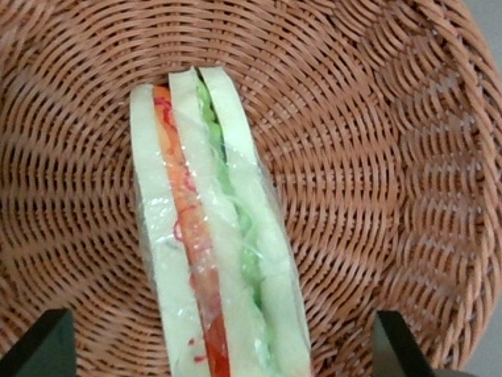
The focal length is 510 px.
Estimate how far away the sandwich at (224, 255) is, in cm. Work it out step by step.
Real size ≈ 5.1 cm
Endpoints: (150, 272), (287, 241)
Size in pixels = √((287 - 150)² + (272 - 241)²) = 140 px
Distance from the camera = focal length · real size / size in pixels = 510 · 5.1 / 140 = 18.6 cm
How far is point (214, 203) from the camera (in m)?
0.191
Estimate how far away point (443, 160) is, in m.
0.240
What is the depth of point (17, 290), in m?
0.269
